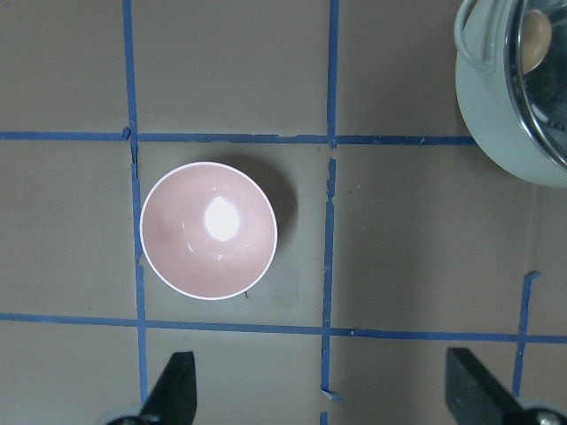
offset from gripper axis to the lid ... 217 mm right, 199 mm up
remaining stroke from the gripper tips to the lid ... 243 mm
